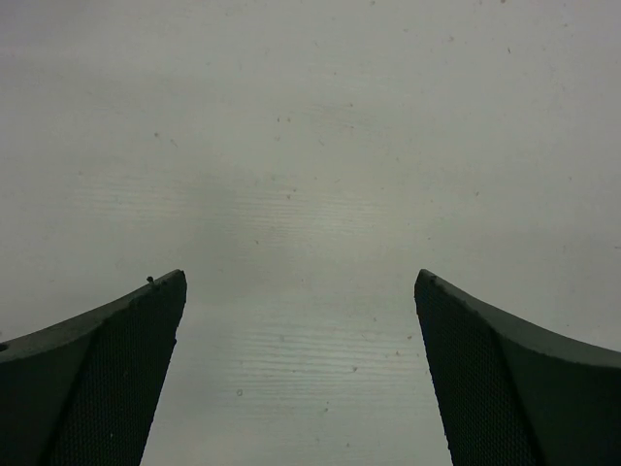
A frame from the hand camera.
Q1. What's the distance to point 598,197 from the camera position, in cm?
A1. roughly 35.1 cm

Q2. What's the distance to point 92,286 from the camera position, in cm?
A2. roughly 24.6 cm

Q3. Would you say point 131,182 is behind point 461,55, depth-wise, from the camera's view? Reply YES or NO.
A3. NO

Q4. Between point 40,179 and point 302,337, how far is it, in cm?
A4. roughly 20.5 cm

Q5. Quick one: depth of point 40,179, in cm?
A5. roughly 24.2 cm

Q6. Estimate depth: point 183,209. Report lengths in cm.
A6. roughly 26.2 cm

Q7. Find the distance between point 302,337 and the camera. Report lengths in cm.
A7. roughly 27.7 cm

